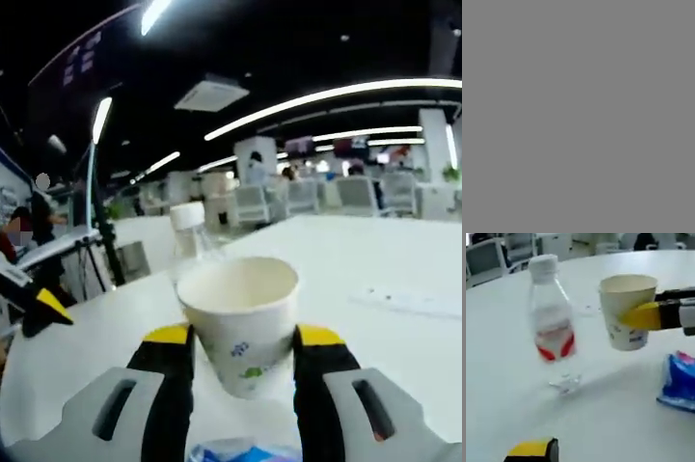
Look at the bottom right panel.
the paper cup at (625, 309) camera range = 22 centimetres
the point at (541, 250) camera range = 283 centimetres
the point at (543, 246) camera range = 280 centimetres
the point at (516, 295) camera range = 65 centimetres
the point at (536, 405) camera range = 28 centimetres
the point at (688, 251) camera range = 110 centimetres
